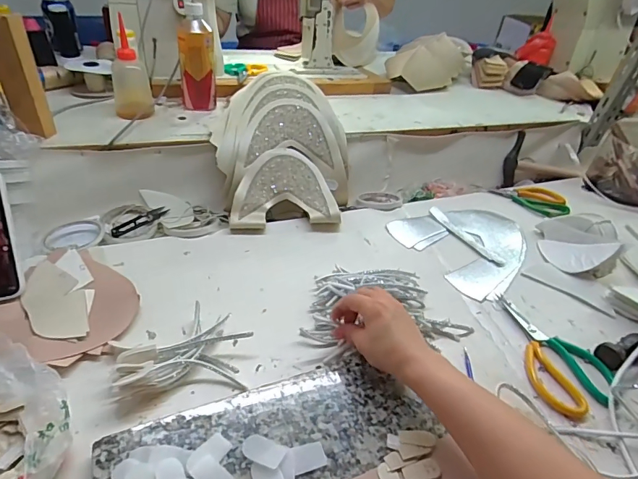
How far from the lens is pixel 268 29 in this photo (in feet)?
3.985

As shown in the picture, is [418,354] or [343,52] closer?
[418,354]

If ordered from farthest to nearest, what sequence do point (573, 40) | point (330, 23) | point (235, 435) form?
point (573, 40) > point (330, 23) > point (235, 435)

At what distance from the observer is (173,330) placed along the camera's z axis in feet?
1.732

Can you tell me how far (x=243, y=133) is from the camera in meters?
0.721

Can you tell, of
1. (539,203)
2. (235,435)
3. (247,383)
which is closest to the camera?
(235,435)

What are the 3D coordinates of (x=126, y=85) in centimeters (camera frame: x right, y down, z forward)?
(-34.9, -27.9, 74.1)

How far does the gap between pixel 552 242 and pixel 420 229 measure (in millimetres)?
238

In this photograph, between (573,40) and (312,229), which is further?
(573,40)

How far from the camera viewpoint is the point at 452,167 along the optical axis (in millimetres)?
903

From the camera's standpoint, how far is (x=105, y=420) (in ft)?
1.423

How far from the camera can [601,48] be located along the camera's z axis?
3.892 feet

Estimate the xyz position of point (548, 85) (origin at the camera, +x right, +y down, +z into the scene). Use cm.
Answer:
(61.0, -41.1, 108.9)

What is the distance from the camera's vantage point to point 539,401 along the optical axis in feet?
1.637

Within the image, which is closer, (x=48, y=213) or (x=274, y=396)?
(x=274, y=396)

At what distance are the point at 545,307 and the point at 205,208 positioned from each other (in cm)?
58.8

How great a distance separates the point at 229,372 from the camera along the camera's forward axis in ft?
1.576

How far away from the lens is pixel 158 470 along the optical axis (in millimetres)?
367

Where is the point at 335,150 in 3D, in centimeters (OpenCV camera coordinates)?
(3.0, -16.3, 74.7)

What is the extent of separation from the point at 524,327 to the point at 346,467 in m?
0.343

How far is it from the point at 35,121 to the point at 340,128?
1.670 feet

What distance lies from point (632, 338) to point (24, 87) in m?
0.951

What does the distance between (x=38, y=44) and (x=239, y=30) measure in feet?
2.154
